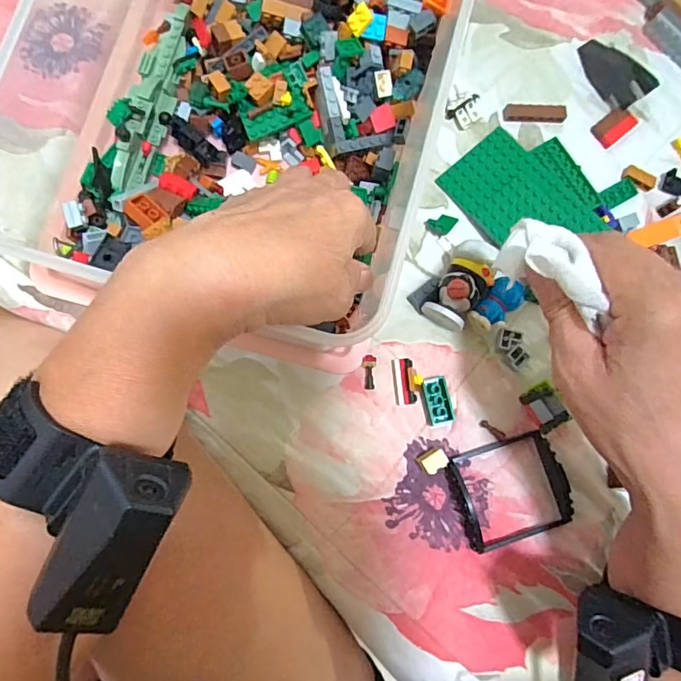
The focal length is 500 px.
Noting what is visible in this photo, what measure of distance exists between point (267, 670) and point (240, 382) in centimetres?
17.3

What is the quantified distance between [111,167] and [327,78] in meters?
0.157

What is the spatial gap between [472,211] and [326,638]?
31.5 cm

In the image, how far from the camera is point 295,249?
0.206m

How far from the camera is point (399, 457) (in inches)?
13.37

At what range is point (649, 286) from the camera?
21.2 cm

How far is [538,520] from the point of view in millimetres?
337

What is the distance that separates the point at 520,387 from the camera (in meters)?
0.348

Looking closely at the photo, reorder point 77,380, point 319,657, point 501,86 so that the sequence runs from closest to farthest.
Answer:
point 77,380, point 319,657, point 501,86

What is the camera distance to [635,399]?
0.216 meters

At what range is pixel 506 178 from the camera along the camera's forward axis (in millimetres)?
366

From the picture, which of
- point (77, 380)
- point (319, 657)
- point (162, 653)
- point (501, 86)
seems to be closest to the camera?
point (77, 380)

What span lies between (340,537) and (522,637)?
0.140 meters

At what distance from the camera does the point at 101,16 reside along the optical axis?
14.56 inches

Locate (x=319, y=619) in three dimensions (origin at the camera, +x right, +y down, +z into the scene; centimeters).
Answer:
(-1.4, 18.4, 32.7)

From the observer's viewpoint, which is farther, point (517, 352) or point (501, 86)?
point (501, 86)

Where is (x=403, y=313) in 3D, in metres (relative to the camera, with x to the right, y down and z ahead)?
(0.046, -0.020, 0.359)

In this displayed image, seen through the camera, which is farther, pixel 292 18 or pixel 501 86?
pixel 501 86

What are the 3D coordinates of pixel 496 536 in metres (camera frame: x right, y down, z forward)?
(0.106, 0.133, 0.335)

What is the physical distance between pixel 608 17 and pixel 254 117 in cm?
30.2

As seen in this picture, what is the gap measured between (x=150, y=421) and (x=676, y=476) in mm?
225

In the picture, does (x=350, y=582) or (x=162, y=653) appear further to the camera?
(x=350, y=582)

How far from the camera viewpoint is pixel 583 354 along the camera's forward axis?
23.4 cm
